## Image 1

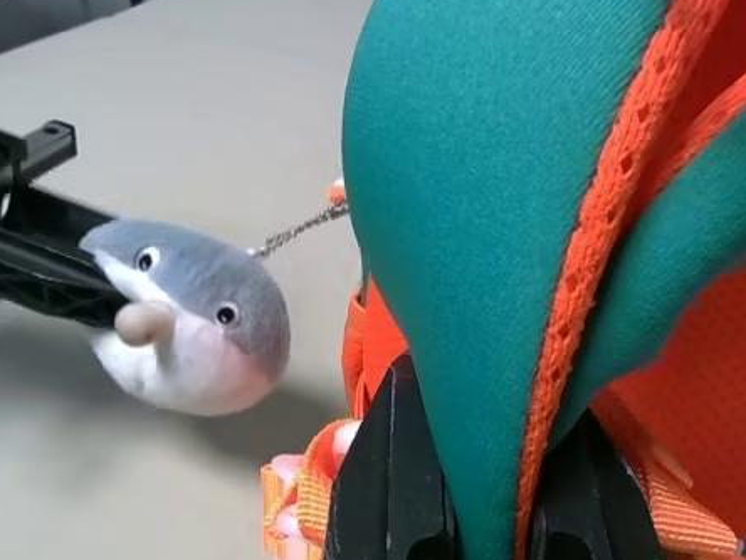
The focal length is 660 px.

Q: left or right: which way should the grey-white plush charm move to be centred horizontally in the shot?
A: right
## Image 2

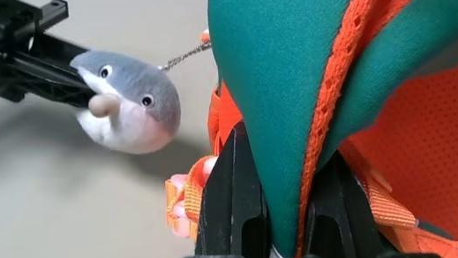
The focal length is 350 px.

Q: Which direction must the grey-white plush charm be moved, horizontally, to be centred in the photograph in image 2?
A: right
